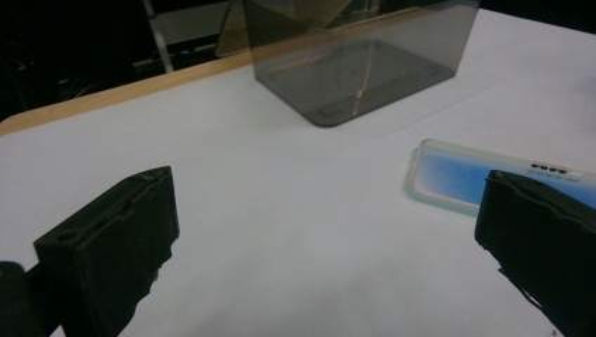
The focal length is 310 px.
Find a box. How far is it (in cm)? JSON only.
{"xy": [349, 54], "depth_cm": 26.6}
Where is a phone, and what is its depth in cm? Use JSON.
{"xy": [451, 167], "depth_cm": 26.1}
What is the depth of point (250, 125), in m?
0.319
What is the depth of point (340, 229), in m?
0.218
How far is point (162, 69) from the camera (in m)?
1.629
